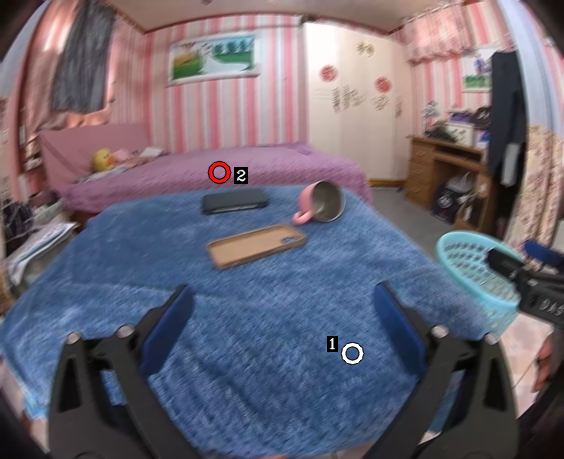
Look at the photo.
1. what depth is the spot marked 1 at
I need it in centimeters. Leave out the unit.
16.6
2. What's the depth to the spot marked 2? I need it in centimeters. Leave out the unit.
109.6
